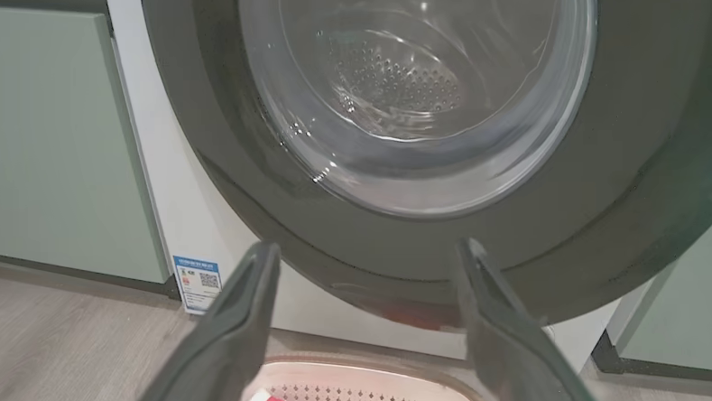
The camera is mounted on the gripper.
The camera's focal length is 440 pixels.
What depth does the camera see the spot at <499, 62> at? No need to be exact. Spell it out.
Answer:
forty-two centimetres
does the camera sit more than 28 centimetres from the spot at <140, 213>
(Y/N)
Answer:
Y
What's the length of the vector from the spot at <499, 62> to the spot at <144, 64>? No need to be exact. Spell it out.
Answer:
thirty-six centimetres
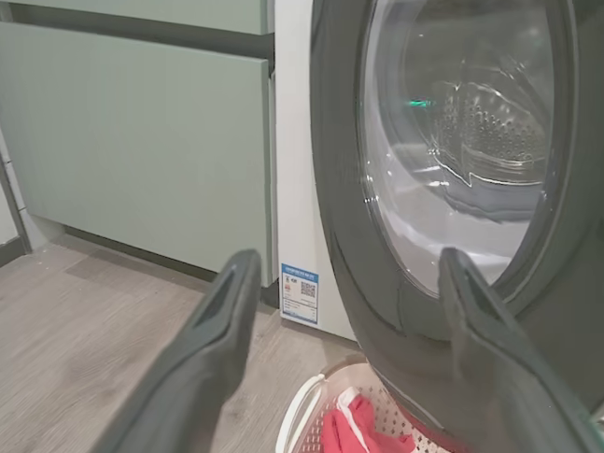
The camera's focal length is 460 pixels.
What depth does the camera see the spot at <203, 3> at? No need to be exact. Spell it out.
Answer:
fifty-nine centimetres
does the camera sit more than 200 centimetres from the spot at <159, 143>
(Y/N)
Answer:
N
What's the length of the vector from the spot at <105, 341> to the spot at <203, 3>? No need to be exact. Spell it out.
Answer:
fifty-nine centimetres
